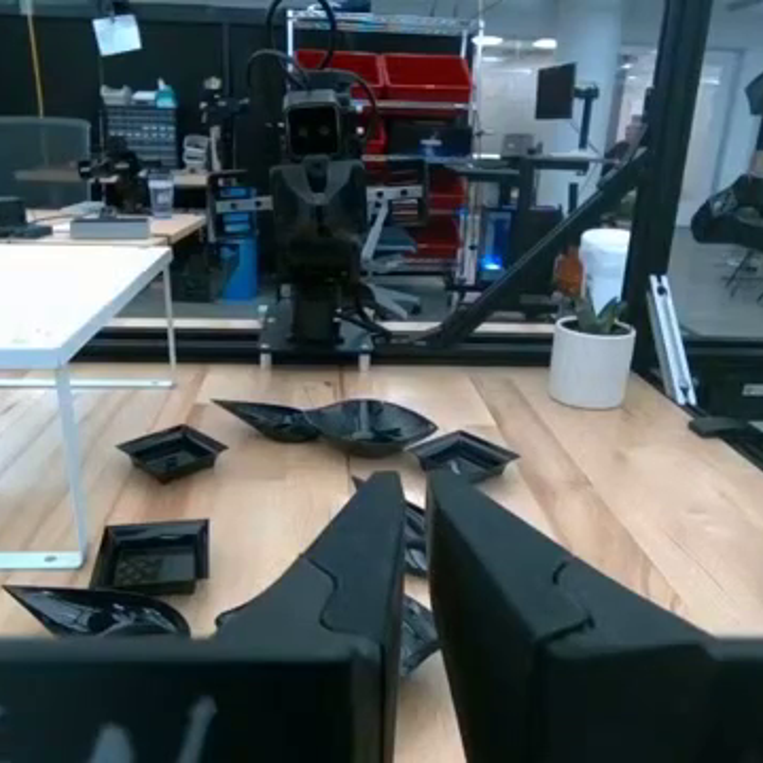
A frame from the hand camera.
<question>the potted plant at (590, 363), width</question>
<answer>71 mm</answer>
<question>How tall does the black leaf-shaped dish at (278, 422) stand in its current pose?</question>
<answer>16 mm</answer>
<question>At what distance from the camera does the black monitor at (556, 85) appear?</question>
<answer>3218 mm</answer>
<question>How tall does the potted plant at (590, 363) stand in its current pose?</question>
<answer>83 mm</answer>
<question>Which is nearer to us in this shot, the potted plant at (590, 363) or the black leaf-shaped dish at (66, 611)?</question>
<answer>The black leaf-shaped dish</answer>
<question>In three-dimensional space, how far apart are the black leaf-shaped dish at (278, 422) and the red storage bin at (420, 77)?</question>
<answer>3336 mm</answer>
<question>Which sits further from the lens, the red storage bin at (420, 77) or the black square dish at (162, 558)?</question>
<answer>The red storage bin</answer>
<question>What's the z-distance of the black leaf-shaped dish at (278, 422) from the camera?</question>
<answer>582 mm</answer>
